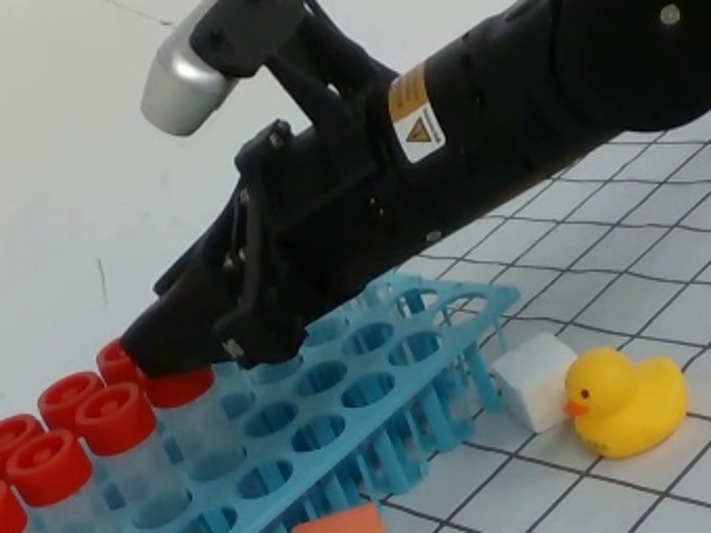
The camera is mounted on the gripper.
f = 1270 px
sensor-to-spot at (601,339) distance:
0.610 m.
measured depth of the spot at (7,191):
0.671 m.
proximity winner the spot at (239,59) vs the spot at (36,191):
The spot at (239,59).
camera-nearest of the spot at (228,126) and the spot at (594,295):
The spot at (594,295).
